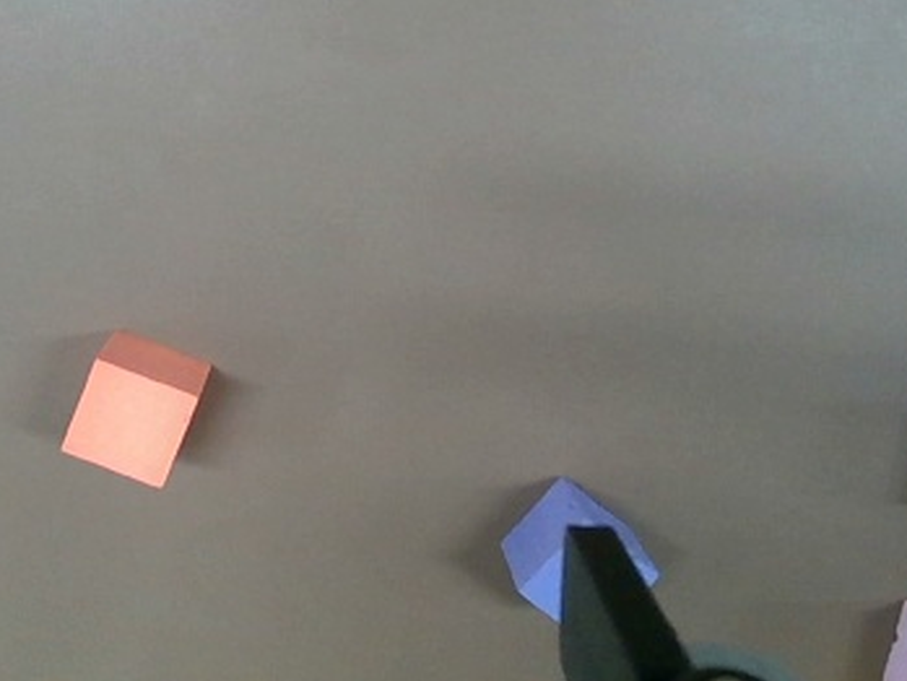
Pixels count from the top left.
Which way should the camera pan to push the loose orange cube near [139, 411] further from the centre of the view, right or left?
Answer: Right.
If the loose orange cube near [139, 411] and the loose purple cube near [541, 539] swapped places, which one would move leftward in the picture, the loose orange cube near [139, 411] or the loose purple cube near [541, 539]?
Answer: The loose purple cube.
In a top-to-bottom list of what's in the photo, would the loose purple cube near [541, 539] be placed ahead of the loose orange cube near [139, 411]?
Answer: No.
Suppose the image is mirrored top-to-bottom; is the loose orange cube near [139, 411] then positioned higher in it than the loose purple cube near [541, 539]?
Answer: No.
